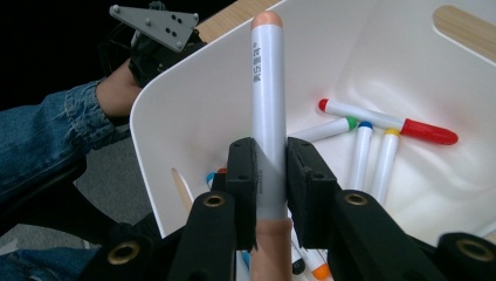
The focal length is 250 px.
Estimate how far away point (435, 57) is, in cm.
22.6
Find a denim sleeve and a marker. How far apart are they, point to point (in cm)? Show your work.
Denim sleeve: pixel (52, 131), depth ~ 32.3 cm
Marker: pixel (414, 129), depth ~ 24.8 cm
Difference in the image plane ~ 41.5 cm
Depth difference = 32.3 - 24.8 = 7.5 cm
Distance = sqrt(difference in the image plane**2 + depth difference**2) = sqrt(41.5**2 + 7.5**2) = 42.2 cm
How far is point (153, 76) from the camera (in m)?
0.293
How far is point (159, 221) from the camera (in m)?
0.132
